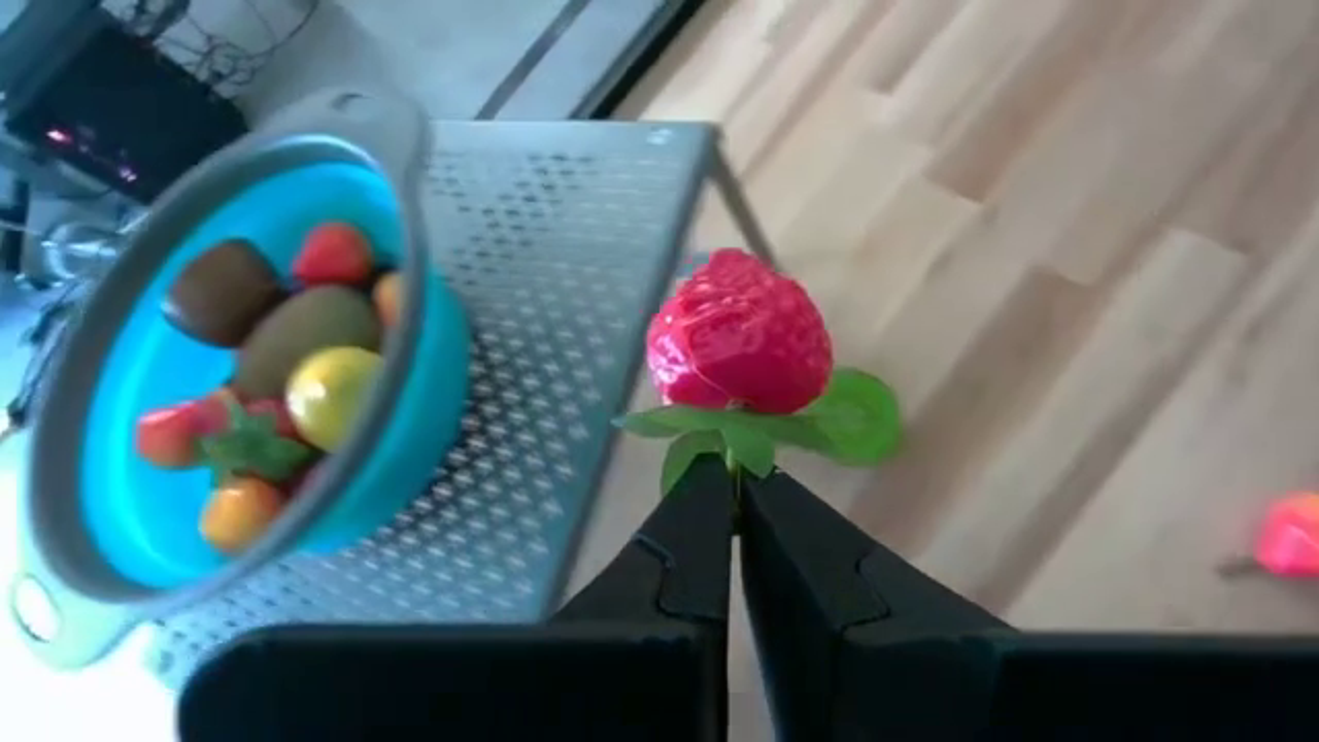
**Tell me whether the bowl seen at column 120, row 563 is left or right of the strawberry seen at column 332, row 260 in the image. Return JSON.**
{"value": "left"}

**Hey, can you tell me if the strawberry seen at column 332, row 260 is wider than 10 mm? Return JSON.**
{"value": true}

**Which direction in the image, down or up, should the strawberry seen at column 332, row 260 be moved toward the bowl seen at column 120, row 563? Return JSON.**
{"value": "down"}

